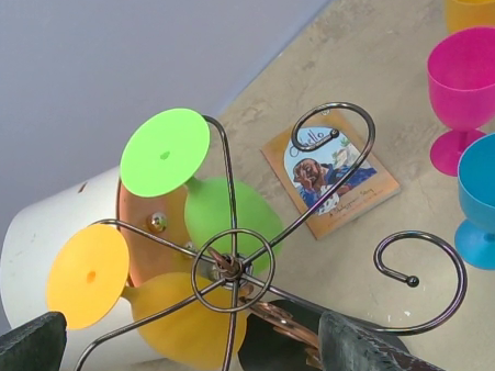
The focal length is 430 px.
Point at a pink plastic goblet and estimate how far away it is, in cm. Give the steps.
Location: (474, 65)
Edges: (437, 168), (486, 26)
Size in the image = sqrt((486 - 437)^2 + (168 - 26)^2) = 150 px
Real size: about 17.9 cm
Distance from the camera = focal length * real size / size in the image = 430 * 17.9 / 150 = 51.3 cm
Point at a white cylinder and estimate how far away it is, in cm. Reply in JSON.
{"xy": [42, 227], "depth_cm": 46.9}
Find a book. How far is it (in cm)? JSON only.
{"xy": [308, 175], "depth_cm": 64.0}
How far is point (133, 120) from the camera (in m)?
0.699
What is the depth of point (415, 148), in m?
0.592
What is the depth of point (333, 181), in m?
0.617
